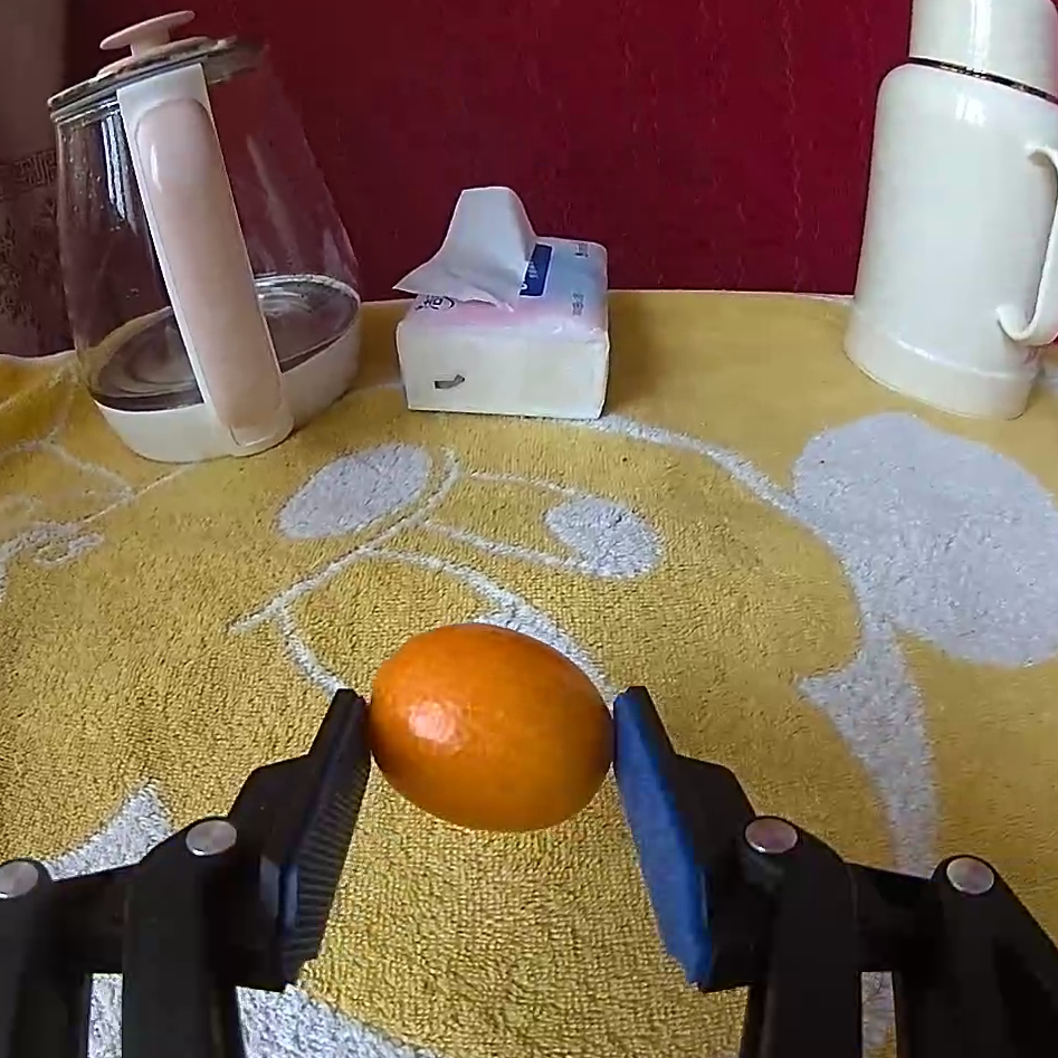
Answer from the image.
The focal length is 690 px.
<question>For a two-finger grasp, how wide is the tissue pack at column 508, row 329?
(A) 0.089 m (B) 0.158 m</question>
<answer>A</answer>
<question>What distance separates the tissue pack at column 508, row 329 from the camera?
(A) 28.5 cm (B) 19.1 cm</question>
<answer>A</answer>
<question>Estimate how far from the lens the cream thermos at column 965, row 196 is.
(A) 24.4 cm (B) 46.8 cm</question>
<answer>A</answer>
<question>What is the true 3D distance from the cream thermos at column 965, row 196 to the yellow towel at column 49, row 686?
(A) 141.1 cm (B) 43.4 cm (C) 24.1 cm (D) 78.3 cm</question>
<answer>B</answer>
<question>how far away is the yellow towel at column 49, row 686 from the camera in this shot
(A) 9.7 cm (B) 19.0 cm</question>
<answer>B</answer>
